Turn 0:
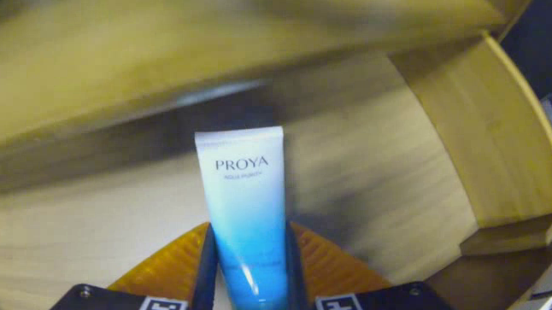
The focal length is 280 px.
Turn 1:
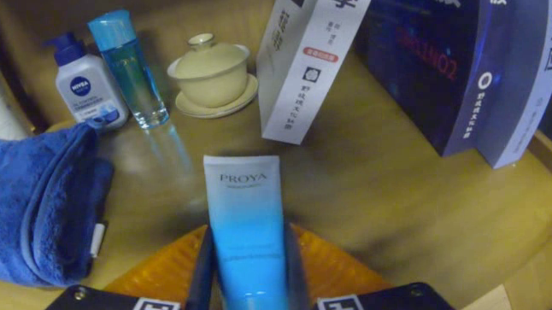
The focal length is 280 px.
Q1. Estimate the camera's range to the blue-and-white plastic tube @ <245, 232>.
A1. It's 13.1 centimeters away.

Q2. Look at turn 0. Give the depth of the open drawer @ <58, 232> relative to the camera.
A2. 16.6 centimeters or so.

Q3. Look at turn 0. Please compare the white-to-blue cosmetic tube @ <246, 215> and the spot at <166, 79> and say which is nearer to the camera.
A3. Should be the spot at <166, 79>.

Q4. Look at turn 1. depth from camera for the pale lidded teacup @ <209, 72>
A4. Depth: 21.6 centimeters.

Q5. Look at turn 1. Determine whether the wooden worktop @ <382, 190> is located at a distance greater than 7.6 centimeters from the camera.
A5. yes

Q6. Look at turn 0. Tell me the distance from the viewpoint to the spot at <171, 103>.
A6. Looks like 9.5 centimeters.

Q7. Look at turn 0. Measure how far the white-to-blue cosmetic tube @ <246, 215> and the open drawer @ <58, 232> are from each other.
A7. About 16.6 centimeters apart.

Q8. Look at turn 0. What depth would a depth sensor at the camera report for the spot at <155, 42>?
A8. It's about 9.5 centimeters away.

